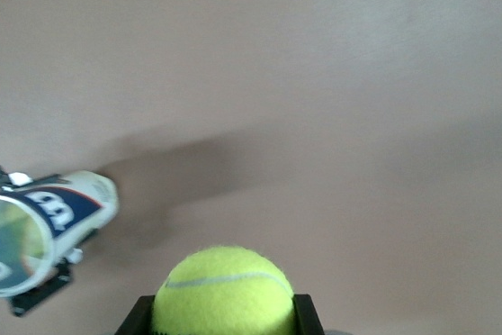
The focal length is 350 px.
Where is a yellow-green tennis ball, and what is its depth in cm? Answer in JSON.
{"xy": [224, 316], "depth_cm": 12.0}
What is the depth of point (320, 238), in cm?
45.9
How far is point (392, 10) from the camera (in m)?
0.387
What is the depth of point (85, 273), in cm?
48.7
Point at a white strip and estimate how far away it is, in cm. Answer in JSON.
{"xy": [222, 279], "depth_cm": 13.0}
